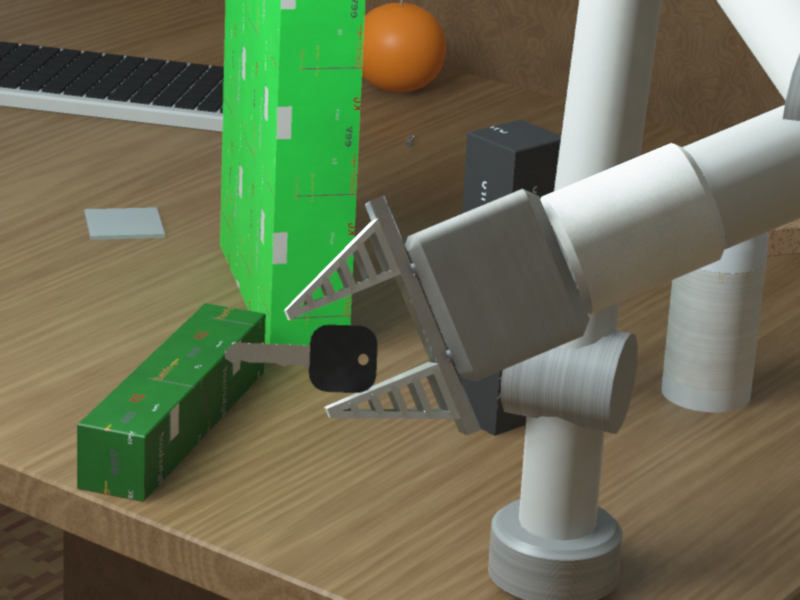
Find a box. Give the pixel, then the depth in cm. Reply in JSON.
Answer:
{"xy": [167, 404], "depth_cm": 144.1}

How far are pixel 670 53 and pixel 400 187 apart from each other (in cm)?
32.2

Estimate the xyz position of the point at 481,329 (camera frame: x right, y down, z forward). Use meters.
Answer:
(0.030, 0.011, 0.899)

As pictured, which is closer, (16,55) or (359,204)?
(359,204)

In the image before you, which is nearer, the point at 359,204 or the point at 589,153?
the point at 589,153

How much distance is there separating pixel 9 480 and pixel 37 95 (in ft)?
2.105

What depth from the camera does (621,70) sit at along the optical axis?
1.258 metres

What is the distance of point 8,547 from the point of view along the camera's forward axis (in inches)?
115.16

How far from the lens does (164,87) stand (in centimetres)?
206.4

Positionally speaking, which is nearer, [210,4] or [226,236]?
[226,236]

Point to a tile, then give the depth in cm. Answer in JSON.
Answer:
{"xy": [124, 223], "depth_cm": 180.9}

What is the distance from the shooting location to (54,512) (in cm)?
144.2

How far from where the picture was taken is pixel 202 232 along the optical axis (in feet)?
5.933

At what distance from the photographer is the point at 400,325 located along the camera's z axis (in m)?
1.670

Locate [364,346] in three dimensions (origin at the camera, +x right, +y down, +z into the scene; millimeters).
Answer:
(-13, 17, 913)

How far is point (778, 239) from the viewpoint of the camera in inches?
71.54

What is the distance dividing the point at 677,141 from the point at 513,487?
25.93 inches

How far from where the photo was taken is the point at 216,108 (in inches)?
79.35

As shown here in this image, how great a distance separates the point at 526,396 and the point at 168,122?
0.788 m
